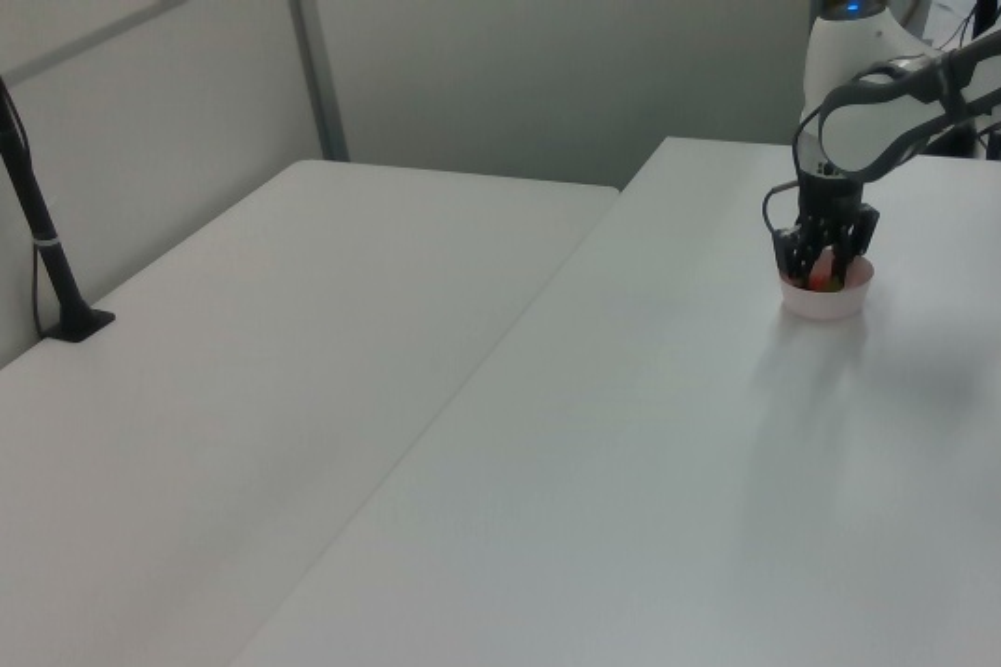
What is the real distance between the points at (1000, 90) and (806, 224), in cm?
34.1
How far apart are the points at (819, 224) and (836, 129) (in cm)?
22.3
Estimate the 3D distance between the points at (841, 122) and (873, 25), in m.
0.13
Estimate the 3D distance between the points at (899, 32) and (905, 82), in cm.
13.2
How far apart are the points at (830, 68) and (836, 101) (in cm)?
8.8
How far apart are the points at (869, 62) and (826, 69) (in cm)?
4.5
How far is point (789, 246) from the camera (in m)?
1.35
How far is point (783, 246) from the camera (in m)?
1.35
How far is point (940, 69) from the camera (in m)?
1.06
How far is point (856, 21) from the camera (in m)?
1.18
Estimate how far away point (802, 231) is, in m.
1.35
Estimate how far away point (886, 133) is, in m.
1.11
